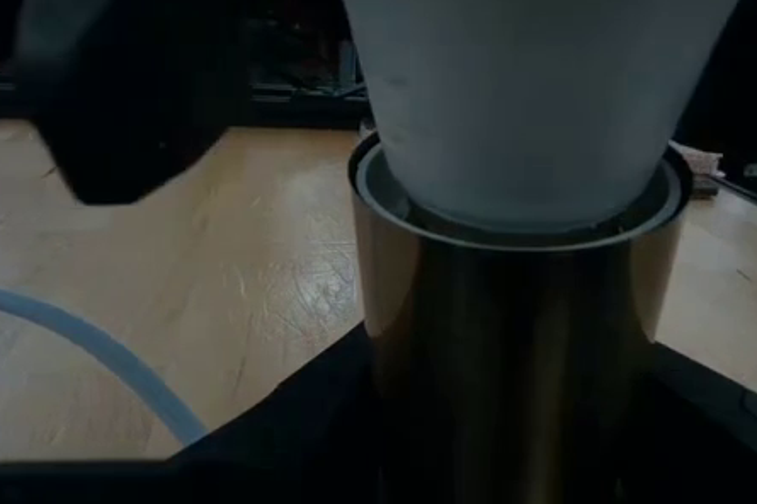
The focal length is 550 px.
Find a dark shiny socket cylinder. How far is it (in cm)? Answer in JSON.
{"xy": [511, 317], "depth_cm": 6.1}
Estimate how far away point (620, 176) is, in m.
0.060
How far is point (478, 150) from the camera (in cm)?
5.7
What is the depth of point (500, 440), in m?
0.070
